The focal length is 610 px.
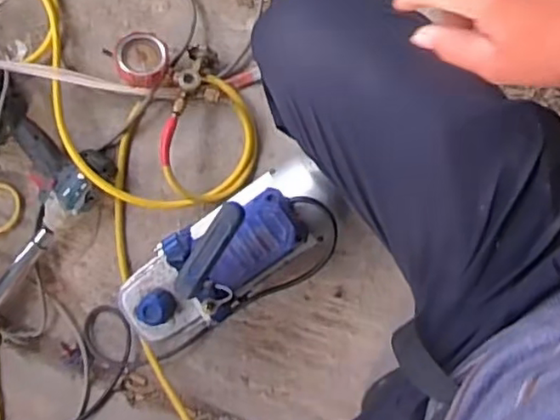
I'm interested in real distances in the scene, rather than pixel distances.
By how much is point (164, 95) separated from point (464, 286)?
1.705 feet

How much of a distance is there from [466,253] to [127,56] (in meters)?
0.52

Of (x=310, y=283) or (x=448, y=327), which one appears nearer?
(x=448, y=327)

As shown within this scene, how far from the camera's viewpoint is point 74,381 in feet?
3.09

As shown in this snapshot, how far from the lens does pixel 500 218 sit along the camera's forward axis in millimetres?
519

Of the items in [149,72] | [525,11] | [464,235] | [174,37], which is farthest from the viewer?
[174,37]

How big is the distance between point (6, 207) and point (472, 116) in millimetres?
741

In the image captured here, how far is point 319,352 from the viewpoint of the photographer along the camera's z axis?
91.0 cm

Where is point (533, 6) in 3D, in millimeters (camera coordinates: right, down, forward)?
(163, -131, 402)

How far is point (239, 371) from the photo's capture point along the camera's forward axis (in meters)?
0.93

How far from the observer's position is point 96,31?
897mm

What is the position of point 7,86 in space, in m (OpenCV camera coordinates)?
(-0.393, -0.178, 0.866)

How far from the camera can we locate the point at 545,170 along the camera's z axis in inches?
20.16

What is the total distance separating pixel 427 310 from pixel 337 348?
13.70 inches

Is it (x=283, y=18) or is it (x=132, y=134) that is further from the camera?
(x=132, y=134)

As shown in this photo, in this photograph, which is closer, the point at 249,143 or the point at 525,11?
the point at 525,11

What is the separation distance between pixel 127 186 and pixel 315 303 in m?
0.33

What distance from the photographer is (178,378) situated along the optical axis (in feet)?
3.06

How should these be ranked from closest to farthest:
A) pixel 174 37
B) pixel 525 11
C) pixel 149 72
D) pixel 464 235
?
pixel 525 11
pixel 464 235
pixel 149 72
pixel 174 37

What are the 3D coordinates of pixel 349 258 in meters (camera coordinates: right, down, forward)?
(0.101, 0.070, 0.896)

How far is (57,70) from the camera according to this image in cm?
86.1

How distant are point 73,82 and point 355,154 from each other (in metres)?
0.49

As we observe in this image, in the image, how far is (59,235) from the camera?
924 mm
